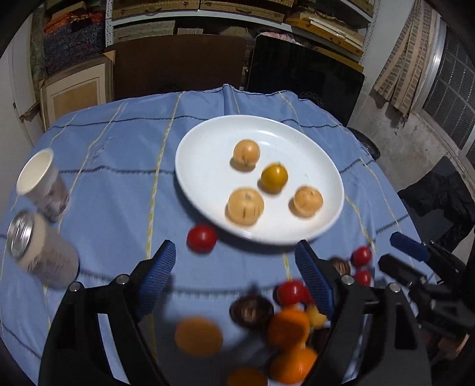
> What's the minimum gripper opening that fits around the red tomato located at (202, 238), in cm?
The red tomato located at (202, 238): about 3.1 centimetres.
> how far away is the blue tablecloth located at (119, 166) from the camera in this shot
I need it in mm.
The depth is 249 millimetres.
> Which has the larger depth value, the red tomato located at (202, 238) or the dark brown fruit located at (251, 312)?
The farther one is the red tomato.
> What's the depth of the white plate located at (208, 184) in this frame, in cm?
The white plate located at (208, 184) sits about 24.8 centimetres away.
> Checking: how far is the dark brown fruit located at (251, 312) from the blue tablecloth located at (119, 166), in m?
approx 0.275 metres
